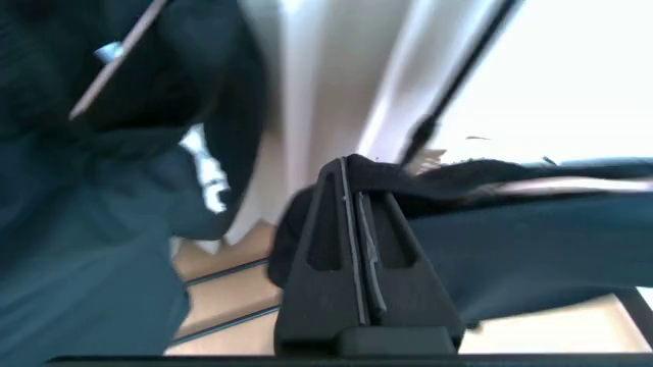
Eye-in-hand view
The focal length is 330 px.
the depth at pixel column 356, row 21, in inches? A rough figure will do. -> 21
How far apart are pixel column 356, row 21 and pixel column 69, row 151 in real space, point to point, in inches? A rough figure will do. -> 18
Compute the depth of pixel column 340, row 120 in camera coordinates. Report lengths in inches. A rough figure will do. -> 30
